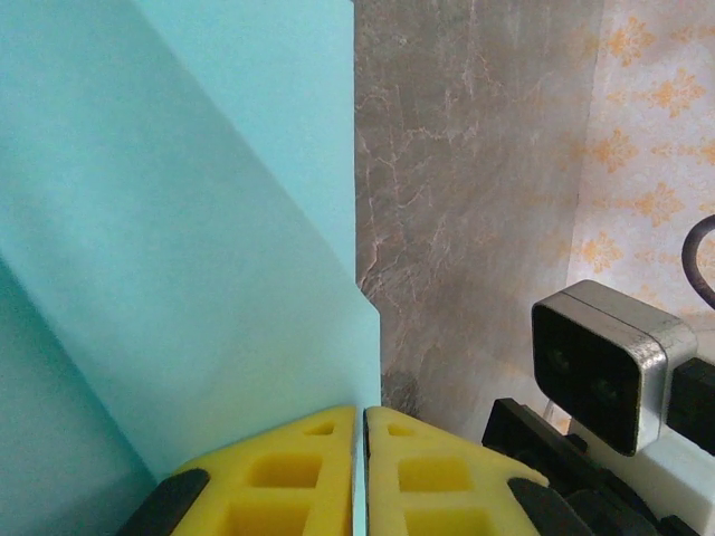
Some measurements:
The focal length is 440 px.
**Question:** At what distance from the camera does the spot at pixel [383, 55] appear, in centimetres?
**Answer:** 10.8 centimetres.

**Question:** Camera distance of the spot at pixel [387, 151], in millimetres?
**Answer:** 116 millimetres.

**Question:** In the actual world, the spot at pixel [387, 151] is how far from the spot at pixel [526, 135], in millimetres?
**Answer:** 179 millimetres.

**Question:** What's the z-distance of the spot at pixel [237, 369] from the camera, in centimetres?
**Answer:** 6.9 centimetres.

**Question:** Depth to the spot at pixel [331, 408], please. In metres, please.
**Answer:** 0.092 metres.

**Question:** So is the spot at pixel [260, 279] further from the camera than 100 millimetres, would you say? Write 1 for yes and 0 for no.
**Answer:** 0

